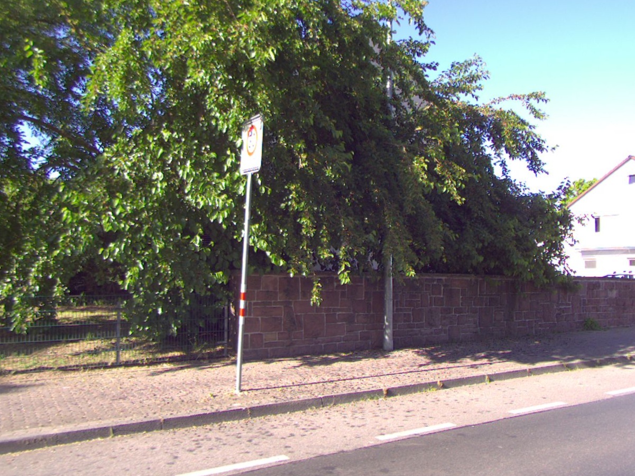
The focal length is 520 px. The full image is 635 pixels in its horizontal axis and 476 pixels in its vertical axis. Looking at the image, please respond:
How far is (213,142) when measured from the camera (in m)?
7.50

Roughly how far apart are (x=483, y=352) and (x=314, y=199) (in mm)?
4084

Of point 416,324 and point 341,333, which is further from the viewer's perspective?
point 416,324

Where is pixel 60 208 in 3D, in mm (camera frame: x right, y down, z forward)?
(-3324, -366, 6636)

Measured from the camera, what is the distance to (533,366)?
343 inches

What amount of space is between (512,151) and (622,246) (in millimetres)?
30557

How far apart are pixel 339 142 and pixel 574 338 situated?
24.7 ft

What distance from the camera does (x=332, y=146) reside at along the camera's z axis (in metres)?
8.15

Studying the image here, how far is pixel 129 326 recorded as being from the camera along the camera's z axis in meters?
8.77

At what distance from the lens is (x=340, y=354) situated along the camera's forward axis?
9.02 m

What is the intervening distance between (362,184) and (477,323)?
4.67 meters

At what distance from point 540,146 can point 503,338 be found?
12.7ft

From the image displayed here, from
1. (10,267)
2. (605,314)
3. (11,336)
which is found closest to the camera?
(11,336)

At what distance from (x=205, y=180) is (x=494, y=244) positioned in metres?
7.21

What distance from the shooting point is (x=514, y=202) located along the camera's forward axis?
11.8 metres

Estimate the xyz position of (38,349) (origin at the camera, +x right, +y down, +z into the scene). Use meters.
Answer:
(-4.23, 1.63, 7.70)

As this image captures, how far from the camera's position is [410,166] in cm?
775

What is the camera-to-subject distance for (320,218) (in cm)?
788

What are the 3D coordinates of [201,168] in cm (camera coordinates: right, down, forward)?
(-158, -90, 710)

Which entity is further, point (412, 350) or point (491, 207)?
point (491, 207)

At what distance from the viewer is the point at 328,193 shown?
802cm

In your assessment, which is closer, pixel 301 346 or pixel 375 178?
pixel 375 178

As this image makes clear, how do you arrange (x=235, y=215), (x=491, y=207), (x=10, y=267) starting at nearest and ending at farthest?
(x=235, y=215) → (x=10, y=267) → (x=491, y=207)
